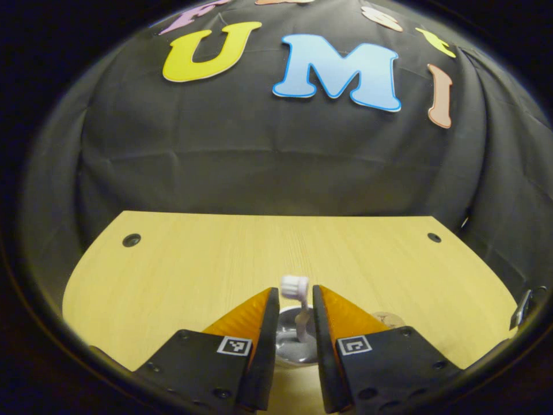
Say the depth of the toothbrush at (295, 286). I need it in centimetres.
Answer: roughly 11.7cm
Say the depth of the point at (158, 230). I need it in centimetres.
Answer: roughly 52.8cm
Say the depth of the point at (199, 94). I need it in centimetres.
Answer: roughly 45.2cm
